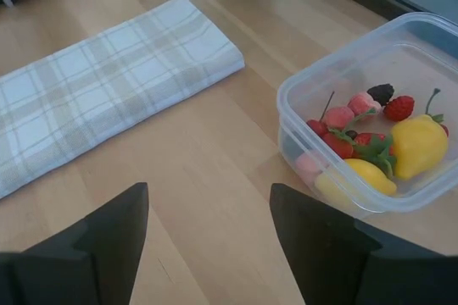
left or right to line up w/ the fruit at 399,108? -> right
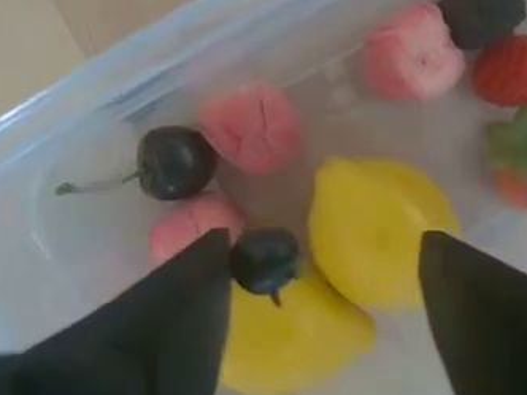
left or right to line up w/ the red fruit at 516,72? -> right
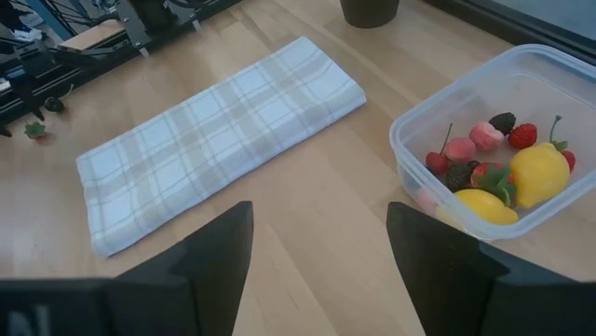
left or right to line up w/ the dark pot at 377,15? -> right
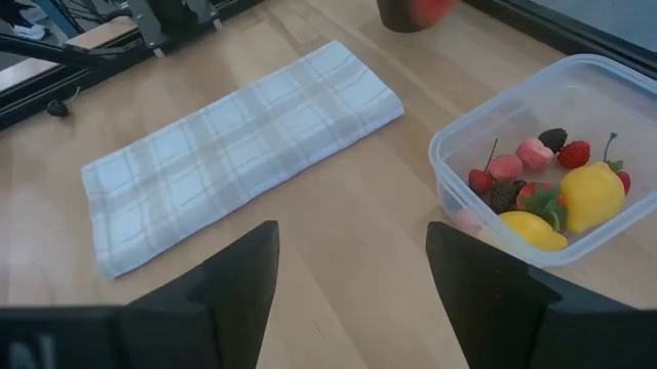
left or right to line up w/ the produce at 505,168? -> right
